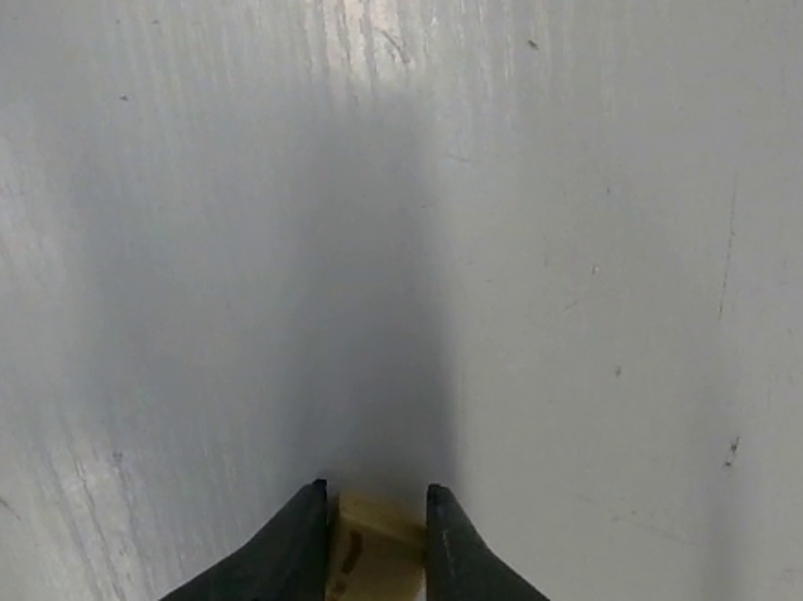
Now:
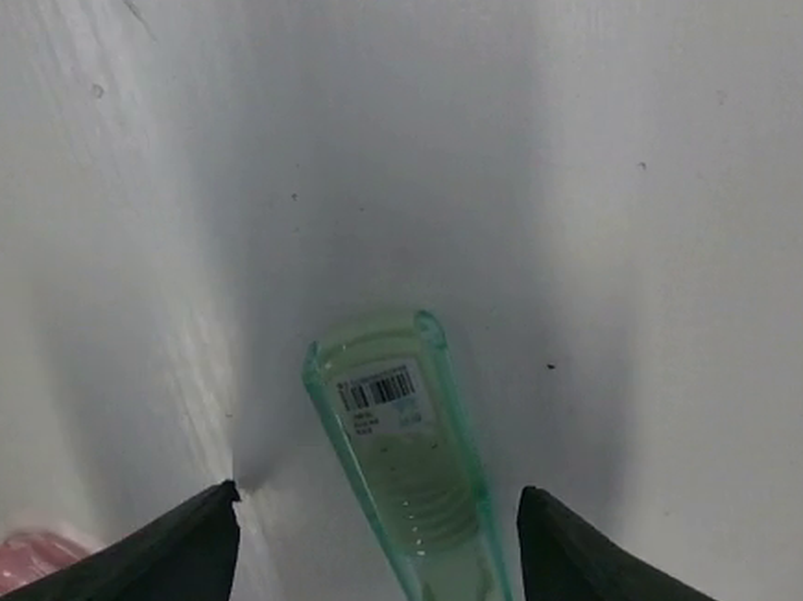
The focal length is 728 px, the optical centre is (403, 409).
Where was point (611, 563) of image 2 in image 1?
on the gripper
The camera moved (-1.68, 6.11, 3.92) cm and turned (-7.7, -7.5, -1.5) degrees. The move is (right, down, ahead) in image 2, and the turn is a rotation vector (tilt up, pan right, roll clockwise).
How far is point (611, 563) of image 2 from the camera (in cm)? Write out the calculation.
In image 1: it moves with the camera, so can't triangulate
Depth ≈ 10.0 cm
